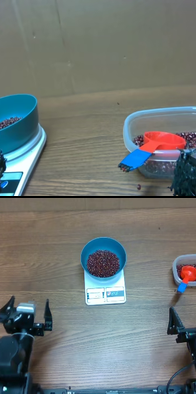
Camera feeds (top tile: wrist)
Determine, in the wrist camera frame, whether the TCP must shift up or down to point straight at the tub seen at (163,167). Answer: down
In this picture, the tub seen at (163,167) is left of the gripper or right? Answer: right
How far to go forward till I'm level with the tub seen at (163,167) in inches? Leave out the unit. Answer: 4.9
